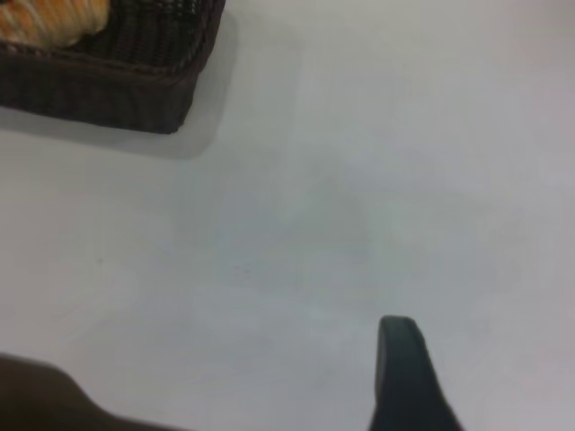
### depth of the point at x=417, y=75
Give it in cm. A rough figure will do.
57 centimeters

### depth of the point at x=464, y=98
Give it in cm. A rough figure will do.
56 centimeters

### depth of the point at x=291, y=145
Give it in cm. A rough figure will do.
52 centimeters

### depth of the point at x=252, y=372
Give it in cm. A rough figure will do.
42 centimeters

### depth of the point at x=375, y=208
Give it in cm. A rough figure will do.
49 centimeters

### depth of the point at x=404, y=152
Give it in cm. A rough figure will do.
53 centimeters

